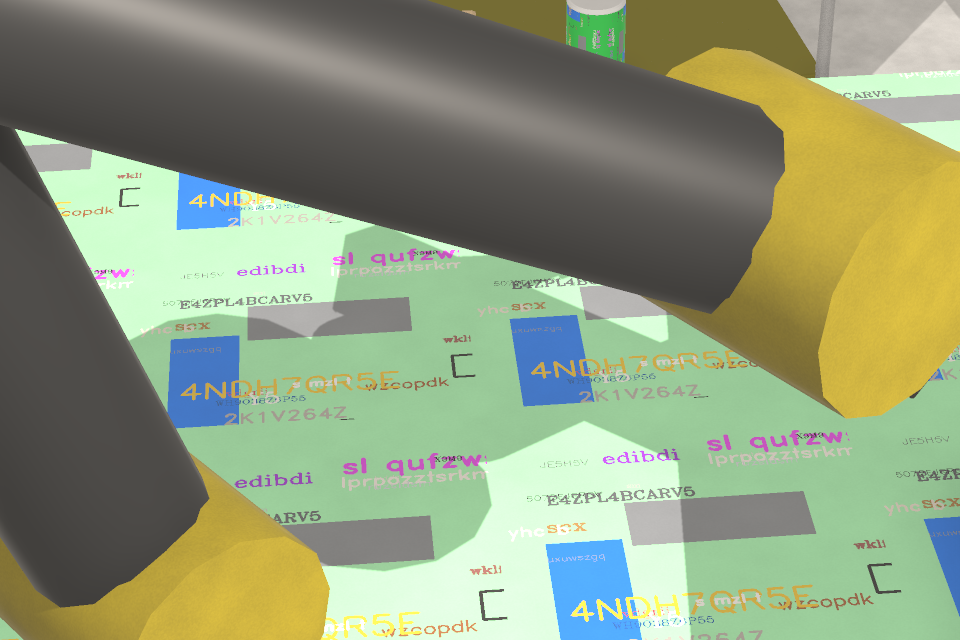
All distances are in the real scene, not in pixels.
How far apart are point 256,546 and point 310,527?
0.204 m

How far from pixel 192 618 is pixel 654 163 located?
205mm

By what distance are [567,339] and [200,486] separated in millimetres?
323

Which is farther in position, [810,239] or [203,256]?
[203,256]

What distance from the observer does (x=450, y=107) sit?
22.60 inches

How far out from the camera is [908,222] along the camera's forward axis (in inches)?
24.08

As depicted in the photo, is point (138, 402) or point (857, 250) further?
point (138, 402)

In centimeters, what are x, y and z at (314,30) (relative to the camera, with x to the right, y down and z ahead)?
(-4.1, -7.3, 55.8)

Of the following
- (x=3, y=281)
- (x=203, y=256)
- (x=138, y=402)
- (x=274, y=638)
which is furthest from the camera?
(x=203, y=256)

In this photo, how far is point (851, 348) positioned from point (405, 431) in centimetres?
34.6

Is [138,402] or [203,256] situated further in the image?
[203,256]

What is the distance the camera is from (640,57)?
2.869m

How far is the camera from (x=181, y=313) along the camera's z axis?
100.8 cm

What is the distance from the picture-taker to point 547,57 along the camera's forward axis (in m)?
0.595

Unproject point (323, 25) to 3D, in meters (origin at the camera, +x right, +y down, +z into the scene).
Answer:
(-0.039, -0.074, 0.560)

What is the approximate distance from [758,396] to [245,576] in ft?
1.083

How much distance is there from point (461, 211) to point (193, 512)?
0.155 metres

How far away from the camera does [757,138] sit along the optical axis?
621 mm

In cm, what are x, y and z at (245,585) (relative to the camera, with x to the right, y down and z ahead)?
(-7.3, 8.2, 69.0)

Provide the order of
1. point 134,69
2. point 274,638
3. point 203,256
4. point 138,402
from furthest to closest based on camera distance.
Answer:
point 203,256, point 274,638, point 138,402, point 134,69

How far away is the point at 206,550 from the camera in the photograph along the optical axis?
67.6 cm

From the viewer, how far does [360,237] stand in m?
1.055

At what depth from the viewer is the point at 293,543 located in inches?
27.42
